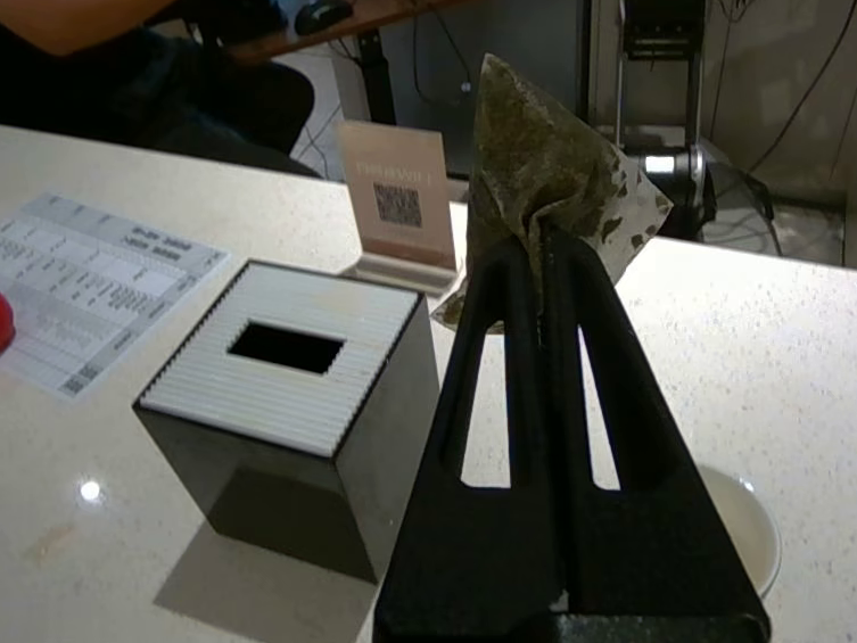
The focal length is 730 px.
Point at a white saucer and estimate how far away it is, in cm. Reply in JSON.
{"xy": [746, 519], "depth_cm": 41.5}
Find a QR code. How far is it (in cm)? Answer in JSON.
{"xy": [395, 202], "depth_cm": 65.5}
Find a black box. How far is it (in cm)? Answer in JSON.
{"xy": [291, 407], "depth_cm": 41.5}
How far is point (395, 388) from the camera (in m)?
0.45
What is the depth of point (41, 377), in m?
0.65
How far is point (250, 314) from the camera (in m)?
0.47
